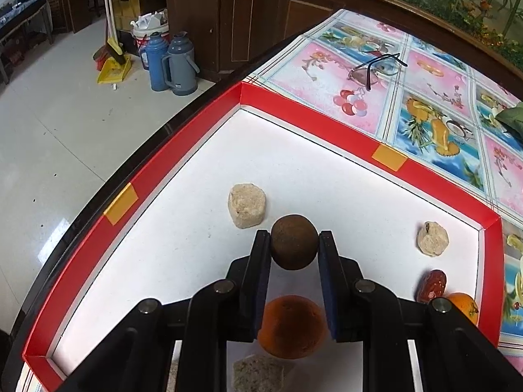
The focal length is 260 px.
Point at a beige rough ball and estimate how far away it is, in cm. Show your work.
Location: (247, 201)
Edge pixels: (247, 183), (247, 227)
Size in pixels = 227 - 183 = 44 px
True size ~ 2.6 cm
Distance from the camera = focal length * true size / size in pixels = 260 * 2.6 / 44 = 15.4 cm
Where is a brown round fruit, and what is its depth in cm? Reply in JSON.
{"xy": [293, 329], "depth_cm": 9.5}
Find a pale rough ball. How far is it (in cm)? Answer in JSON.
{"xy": [256, 374], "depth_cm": 8.2}
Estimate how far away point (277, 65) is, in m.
0.267
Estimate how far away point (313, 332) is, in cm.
9.7
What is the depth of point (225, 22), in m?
1.124
